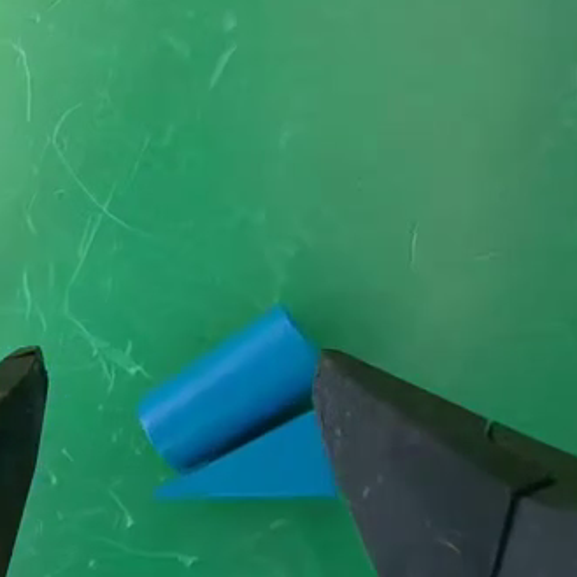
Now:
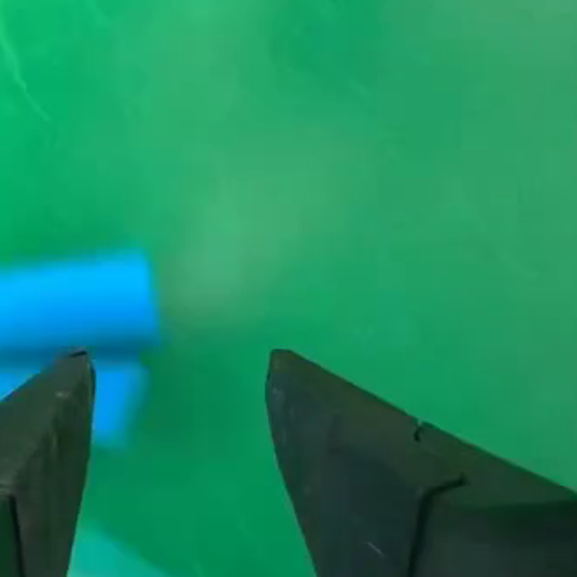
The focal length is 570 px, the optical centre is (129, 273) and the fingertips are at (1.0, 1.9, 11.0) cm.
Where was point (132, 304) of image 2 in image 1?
[290, 359]
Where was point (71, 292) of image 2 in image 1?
[237, 373]
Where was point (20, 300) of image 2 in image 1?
[197, 400]
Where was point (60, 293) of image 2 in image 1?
[229, 379]
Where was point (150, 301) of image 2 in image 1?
[306, 350]
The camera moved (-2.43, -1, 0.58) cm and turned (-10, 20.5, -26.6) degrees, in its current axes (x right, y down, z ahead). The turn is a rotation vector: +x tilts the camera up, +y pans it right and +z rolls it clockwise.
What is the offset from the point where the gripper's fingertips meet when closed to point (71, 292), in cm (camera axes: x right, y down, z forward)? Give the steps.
Match in image 1: (237, 373)
Lens distortion: small
Corrected for the turn = (237, 373) rotated by (10, -20.5, 26.6) degrees = (4, 266)
Shift in x = 4 - 71 = -67 px
Pixels from centre = 4 - 129 = -125 px
Depth = (focal length * move right - pixels from centre * move ahead) / shift = (570 * (-2.43) - (-125) * 0.58) / (-67) = (-1385.1 - (-72.5)) / (-67) = -1312.6 / (-67) = 19.6 cm
Right of the camera = (x - centre x) * depth / focal length = (71 - 129) * 19.6 / 570 = -2.0 cm
Down from the camera = (y - centre y) * depth / focal length = (292 - 273) * 19.6 / 570 = 0.7 cm
Offset = (right, down, depth) - fingertips = (-2.0, 0.7, 19.6) - (1.0, 1.9, 11.0) = (-3.0, -1.2, 8.6) cm
Is that point where the fingertips would close? no
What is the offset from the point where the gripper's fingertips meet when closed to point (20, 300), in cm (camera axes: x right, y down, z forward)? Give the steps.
Match in image 1: (197, 400)
Lens distortion: small
Corrected for the turn = (197, 400) rotated by (10, -20.5, 26.6) degrees = (-45, 273)
Shift in x = -45 - 20 = -65 px
Pixels from centre = -45 - 129 = -174 px
Depth = (focal length * move right - pixels from centre * move ahead) / shift = (570 * (-2.43) - (-174) * 0.58) / (-65) = (-1385.1 - (-100.92)) / (-65) = -1284.18 / (-65) = 19.8 cm
Right of the camera = (x - centre x) * depth / focal length = (20 - 129) * 19.8 / 570 = -3.8 cm
Down from the camera = (y - centre y) * depth / focal length = (300 - 273) * 19.8 / 570 = 0.9 cm
Offset = (right, down, depth) - fingertips = (-3.8, 0.9, 19.8) - (1.0, 1.9, 11.0) = (-4.8, -1.0, 8.8) cm
Is that point where the fingertips would close? no
